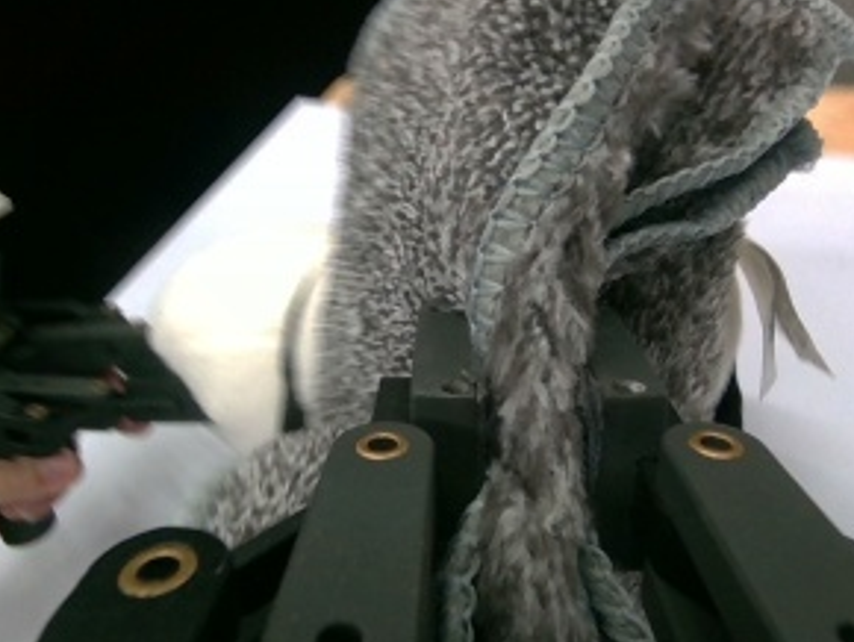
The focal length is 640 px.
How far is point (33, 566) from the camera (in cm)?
38.0
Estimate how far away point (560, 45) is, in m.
0.09
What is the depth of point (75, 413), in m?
0.24
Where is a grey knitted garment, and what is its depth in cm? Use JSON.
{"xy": [587, 92], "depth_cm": 8.3}
